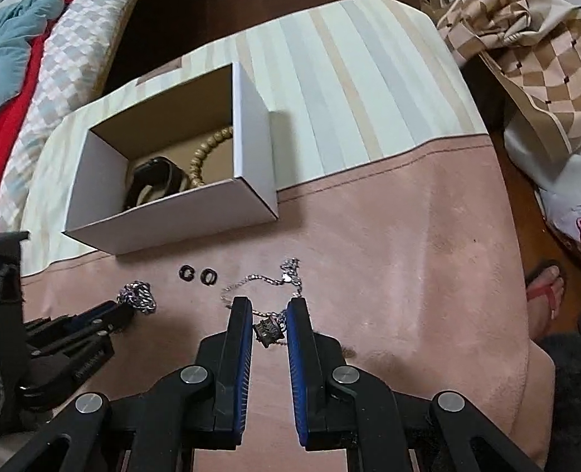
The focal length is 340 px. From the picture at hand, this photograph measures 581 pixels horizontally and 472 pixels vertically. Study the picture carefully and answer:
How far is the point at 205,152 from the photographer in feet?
1.030

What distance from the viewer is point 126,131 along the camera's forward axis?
1.019 feet

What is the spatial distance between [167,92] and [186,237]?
13.2cm

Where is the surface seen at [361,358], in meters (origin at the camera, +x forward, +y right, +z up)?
(0.214, 0.048, -0.081)

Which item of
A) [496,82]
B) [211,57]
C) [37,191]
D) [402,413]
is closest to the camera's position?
[402,413]

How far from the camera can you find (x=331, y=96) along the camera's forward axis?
296 mm

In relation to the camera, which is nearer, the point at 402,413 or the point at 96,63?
the point at 402,413

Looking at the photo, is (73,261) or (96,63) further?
(96,63)

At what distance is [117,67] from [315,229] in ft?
5.087

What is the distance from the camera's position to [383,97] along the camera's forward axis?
278 mm

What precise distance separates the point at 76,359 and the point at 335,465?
18.2 centimetres

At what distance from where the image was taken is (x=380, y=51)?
11.59 inches

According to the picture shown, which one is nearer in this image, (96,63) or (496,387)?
(496,387)

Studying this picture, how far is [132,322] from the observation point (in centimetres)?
28.0

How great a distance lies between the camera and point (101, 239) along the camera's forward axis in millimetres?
270

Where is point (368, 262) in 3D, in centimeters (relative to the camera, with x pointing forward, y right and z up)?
(23.6, 5.5, -1.9)

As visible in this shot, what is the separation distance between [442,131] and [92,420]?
283 millimetres

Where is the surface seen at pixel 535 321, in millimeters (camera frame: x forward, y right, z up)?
(477, 431, -154)

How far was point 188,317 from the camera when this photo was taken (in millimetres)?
265

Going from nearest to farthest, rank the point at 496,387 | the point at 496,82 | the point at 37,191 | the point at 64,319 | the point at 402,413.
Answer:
the point at 402,413, the point at 496,387, the point at 64,319, the point at 37,191, the point at 496,82

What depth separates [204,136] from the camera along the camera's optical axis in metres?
0.328

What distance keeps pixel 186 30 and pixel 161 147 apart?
1238 mm

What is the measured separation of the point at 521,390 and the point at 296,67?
34.6 cm
